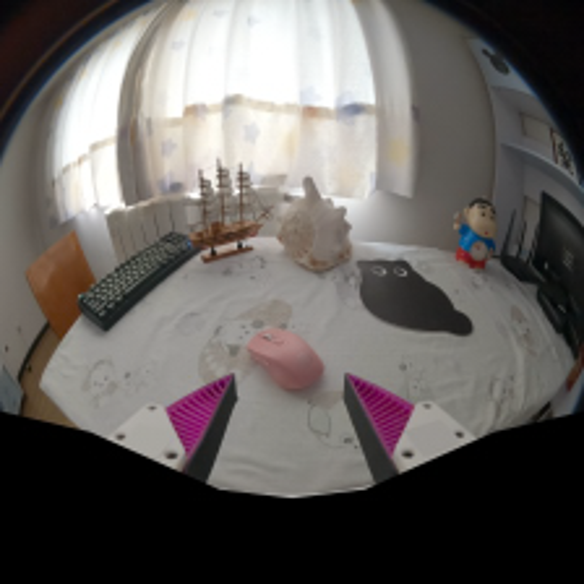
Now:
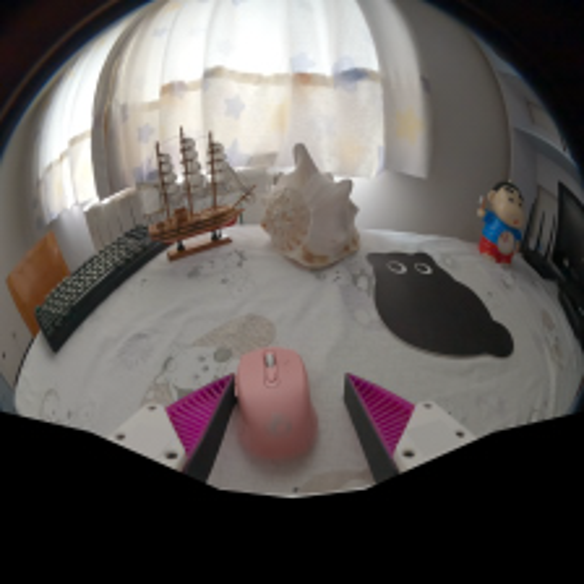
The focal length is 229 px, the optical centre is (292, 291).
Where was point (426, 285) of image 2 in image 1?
[401, 284]
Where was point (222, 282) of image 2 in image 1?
[251, 279]
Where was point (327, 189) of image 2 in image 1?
[328, 213]
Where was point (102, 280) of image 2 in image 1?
[150, 274]
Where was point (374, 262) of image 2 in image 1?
[361, 266]
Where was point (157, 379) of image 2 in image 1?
[212, 340]
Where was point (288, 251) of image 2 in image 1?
[298, 258]
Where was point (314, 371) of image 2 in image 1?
[318, 333]
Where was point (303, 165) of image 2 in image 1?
[310, 194]
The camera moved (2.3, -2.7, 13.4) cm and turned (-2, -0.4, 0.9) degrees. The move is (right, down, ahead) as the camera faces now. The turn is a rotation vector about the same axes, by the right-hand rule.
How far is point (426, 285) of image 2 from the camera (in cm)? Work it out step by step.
Same point in image 1: (401, 284)
Lens distortion: too large to triangulate
Depth by eye: about 32.6 cm
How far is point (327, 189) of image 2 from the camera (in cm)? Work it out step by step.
Same point in image 1: (328, 213)
Lens distortion: too large to triangulate
Depth by eye: about 32.3 cm
